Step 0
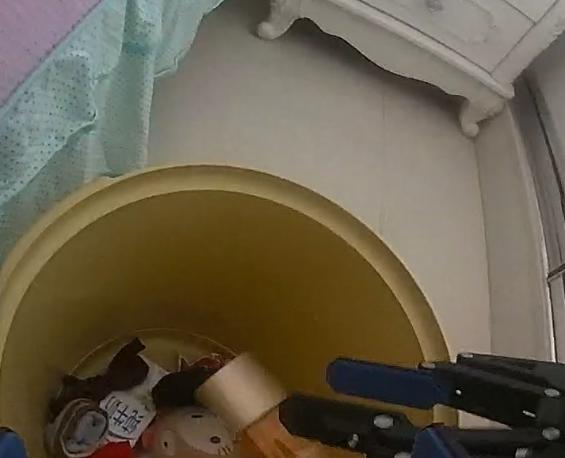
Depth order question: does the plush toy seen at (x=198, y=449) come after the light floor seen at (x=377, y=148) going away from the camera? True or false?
False
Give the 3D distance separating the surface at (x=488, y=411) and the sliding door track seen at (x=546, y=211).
I get 65.5 centimetres.
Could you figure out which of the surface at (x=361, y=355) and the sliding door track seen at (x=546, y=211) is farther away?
The more distant is the sliding door track seen at (x=546, y=211).
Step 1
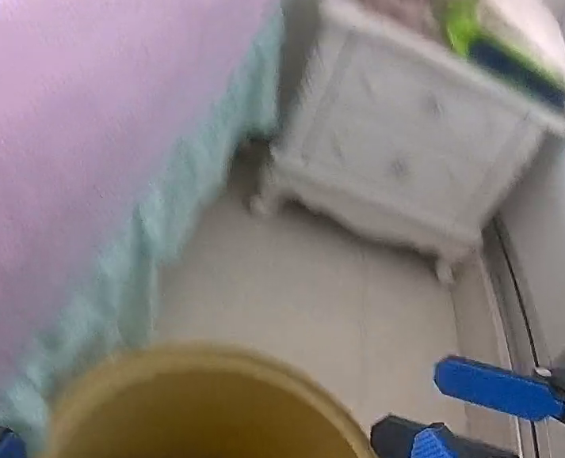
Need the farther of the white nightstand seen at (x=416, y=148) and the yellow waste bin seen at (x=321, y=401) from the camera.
The white nightstand is further away.
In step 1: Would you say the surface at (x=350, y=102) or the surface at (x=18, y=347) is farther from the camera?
the surface at (x=350, y=102)
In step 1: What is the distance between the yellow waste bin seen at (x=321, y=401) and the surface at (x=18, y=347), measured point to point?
25.8 centimetres
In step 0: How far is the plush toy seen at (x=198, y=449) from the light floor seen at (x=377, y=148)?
Roughly 58.1 centimetres in a straight line.
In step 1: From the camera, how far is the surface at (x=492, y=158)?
Roughly 86.5 centimetres.
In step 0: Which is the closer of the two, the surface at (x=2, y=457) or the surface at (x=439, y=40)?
The surface at (x=2, y=457) is the nearer one.
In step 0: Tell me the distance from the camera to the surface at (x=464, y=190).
Around 86.3 centimetres.
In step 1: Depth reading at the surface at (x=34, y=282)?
Looks like 23.3 centimetres.
